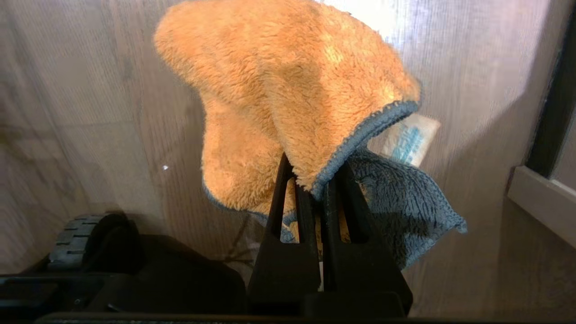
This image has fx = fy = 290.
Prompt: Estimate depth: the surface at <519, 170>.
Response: About 45.6 cm

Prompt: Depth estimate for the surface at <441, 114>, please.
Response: About 42.7 cm

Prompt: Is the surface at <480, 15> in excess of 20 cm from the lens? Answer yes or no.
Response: Yes

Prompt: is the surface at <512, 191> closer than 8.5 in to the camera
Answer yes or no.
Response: No

